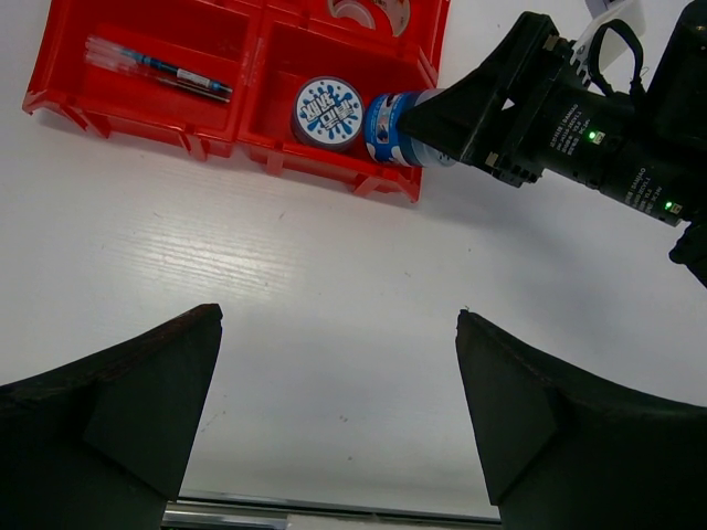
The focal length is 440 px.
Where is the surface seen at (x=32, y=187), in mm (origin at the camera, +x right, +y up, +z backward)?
(-288, 73, -385)

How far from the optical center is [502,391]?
10.2 cm

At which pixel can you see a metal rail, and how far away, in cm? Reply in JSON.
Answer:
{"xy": [333, 513], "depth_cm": 42.3}

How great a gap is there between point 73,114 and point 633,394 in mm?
402

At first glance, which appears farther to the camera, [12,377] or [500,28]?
[500,28]

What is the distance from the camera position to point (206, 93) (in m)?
0.41

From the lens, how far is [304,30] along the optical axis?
371 millimetres

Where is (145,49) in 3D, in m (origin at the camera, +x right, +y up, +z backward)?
(-0.199, 0.210, -0.411)

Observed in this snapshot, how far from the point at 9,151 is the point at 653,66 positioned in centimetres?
73.0

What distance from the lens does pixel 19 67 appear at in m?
0.39

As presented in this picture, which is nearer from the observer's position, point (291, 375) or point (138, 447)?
point (138, 447)

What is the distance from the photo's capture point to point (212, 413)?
15.95 inches

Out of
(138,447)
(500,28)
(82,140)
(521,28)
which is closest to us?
(138,447)

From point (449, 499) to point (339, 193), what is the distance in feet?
1.11

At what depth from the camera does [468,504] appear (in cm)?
45.6

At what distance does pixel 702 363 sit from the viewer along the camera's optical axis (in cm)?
53.6

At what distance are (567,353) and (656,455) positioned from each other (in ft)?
1.62

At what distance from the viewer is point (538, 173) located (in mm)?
332
